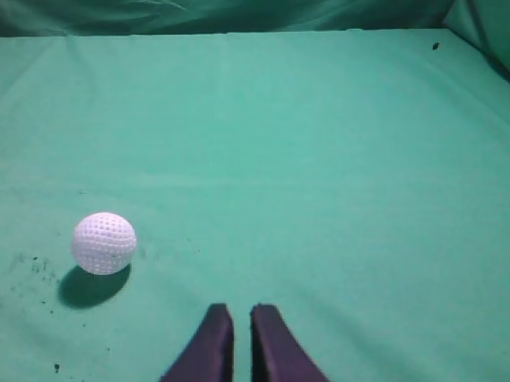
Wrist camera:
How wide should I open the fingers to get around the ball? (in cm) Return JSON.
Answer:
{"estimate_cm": 3.8}
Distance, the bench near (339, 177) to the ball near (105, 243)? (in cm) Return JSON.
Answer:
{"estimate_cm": 19.3}
